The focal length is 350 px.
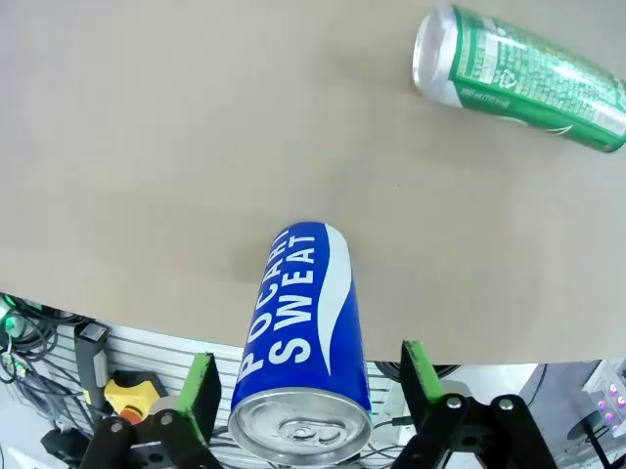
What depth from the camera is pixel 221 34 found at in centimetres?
16.9

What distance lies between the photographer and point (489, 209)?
21.5cm

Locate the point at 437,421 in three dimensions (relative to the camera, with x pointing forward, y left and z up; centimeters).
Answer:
(10.2, -4.2, -6.0)

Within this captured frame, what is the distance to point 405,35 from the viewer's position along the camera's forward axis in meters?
0.168

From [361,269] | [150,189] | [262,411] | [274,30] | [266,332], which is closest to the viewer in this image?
[262,411]

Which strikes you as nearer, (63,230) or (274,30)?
(274,30)

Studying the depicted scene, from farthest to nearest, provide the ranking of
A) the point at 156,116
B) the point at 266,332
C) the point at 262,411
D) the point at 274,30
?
1. the point at 156,116
2. the point at 274,30
3. the point at 266,332
4. the point at 262,411

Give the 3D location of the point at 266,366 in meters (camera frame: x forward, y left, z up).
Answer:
(0.117, 0.015, -0.044)

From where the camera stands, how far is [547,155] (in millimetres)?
196

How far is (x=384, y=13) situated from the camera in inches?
6.40

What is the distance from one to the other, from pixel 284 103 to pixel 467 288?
0.181 meters

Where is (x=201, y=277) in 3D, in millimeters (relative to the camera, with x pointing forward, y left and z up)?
(242, 78, -26)

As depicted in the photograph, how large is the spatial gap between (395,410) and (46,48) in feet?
1.962

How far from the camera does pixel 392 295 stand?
0.246 m

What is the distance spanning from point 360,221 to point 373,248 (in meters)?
0.022

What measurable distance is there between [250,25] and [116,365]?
52.7cm

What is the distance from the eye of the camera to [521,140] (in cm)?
19.2

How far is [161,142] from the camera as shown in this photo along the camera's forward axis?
197mm

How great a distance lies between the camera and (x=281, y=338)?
12.8 cm

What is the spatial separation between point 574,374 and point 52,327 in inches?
94.33

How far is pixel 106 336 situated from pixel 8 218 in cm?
27.3

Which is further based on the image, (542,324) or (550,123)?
(542,324)

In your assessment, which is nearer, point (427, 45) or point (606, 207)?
point (427, 45)
